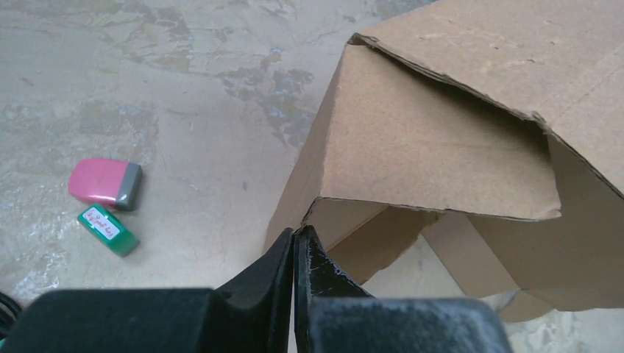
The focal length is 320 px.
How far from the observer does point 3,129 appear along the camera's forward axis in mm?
292

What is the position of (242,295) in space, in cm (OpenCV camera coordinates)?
(-1.7, 2.7, 7.4)

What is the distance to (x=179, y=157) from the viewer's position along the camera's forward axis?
0.34m

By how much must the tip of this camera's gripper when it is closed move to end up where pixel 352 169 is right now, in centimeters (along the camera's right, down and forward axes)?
(1.9, -2.7, -5.2)

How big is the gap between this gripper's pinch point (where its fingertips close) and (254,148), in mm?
243

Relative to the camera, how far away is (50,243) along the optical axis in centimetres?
27.3

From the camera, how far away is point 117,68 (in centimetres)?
35.0

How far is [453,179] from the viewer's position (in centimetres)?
9.6

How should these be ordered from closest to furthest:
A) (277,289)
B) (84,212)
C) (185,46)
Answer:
1. (277,289)
2. (84,212)
3. (185,46)

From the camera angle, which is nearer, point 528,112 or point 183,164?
point 528,112

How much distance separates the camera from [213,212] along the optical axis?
13.01 inches

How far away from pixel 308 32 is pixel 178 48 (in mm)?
190

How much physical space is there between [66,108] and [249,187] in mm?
200

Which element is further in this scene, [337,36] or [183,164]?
[337,36]

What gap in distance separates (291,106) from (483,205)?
0.35 metres

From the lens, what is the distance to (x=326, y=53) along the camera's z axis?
47.1 centimetres

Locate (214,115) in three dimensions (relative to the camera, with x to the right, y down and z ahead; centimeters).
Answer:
(-12.1, -7.6, 37.2)

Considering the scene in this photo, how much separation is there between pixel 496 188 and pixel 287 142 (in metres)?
0.31

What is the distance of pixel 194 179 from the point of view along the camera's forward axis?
0.34 metres

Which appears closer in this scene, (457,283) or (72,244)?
(72,244)

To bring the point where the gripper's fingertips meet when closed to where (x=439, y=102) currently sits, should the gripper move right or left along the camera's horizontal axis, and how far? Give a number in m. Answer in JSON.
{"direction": "right", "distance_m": 0.050}

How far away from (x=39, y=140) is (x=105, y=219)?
129 mm

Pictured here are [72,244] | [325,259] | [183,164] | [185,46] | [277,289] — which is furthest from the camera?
[185,46]

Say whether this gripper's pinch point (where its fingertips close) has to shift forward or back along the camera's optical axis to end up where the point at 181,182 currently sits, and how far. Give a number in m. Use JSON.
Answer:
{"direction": "forward", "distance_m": 0.182}

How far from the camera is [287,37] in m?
0.46

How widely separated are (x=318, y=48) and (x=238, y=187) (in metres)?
0.25

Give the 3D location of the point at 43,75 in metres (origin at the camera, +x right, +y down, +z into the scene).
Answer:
(-0.281, -0.107, 0.321)
